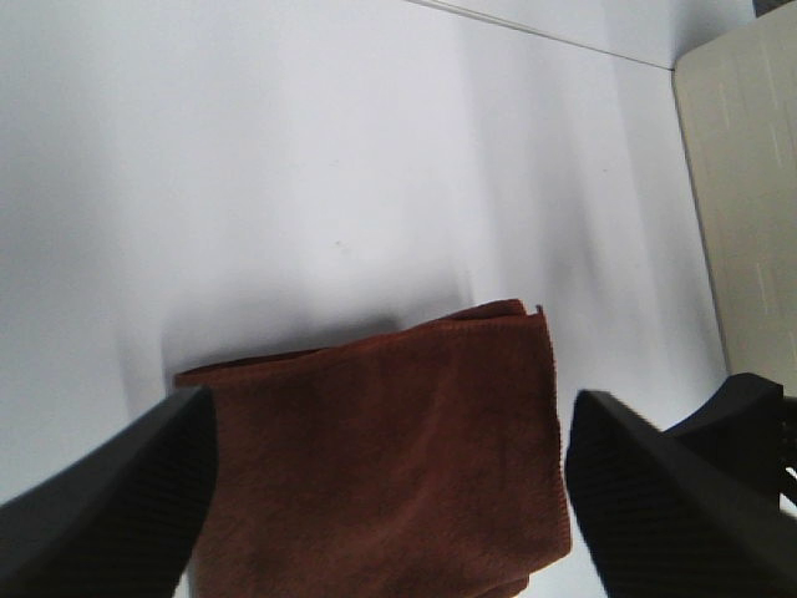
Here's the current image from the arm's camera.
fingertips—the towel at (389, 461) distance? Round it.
15 cm
